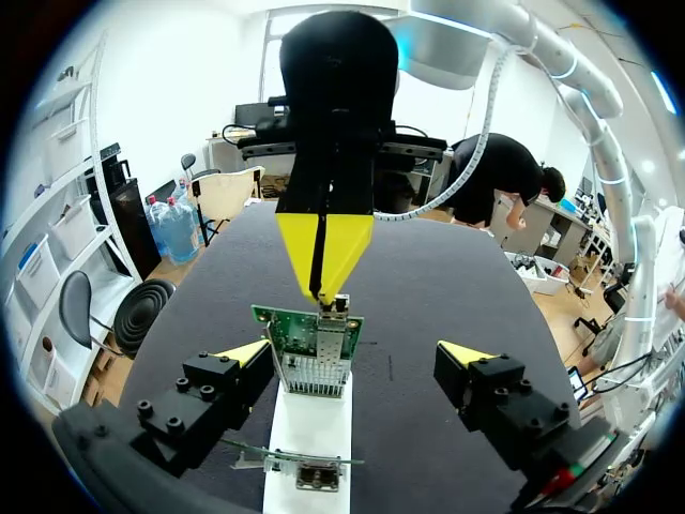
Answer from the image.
Guess how far the point at (489, 420) is from the lens. Report lengths in m.
About 0.052 metres.
The point at (262, 88) is how far from the camera, in m?
About 2.156 metres.
What's the camera's distance to the point at (470, 109), in m?
About 2.067 metres.
